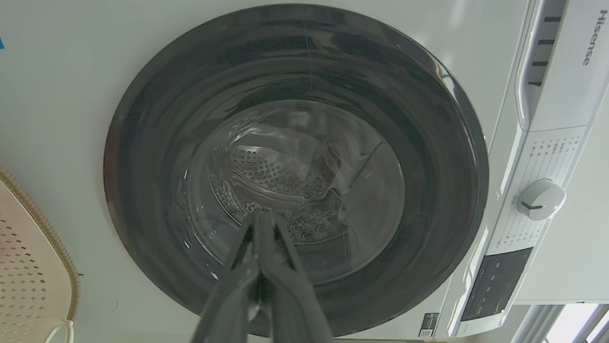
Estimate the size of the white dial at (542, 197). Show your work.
Real size ≈ 5.4 cm
Endpoints: (528, 217), (554, 182)
Size in pixels = sqrt((554 - 528)^2 + (217 - 182)^2) = 44 px
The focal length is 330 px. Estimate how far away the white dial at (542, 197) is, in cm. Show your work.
Distance from the camera = focal length * real size / size in pixels = 330 * 5.4 / 44 = 40.5 cm
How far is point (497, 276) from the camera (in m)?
0.52
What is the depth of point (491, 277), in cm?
52.2
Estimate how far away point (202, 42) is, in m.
0.34
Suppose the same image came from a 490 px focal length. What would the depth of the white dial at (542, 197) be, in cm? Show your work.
Distance from the camera = focal length * real size / size in pixels = 490 * 5.4 / 44 = 60.1 cm
